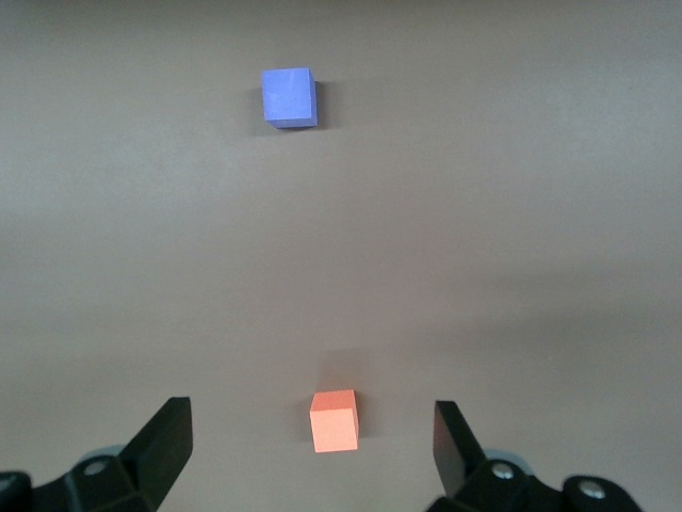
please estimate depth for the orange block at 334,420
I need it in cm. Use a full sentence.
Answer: The orange block at 334,420 appears at a camera distance of 57.7cm.
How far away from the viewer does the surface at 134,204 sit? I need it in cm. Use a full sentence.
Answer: The estimated depth of the surface at 134,204 from the camera is 59.8cm.
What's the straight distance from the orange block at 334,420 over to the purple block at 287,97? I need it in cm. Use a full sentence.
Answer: A straight line from the orange block at 334,420 to the purple block at 287,97 would be 43.6cm long.
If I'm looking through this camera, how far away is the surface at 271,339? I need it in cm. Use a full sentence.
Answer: Seen from the camera, the surface at 271,339 lies at a depth of 62.1cm.
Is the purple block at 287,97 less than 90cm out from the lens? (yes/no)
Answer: Yes.
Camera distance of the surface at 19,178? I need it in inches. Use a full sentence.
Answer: The surface at 19,178 has a depth from the camera of 23.6in.
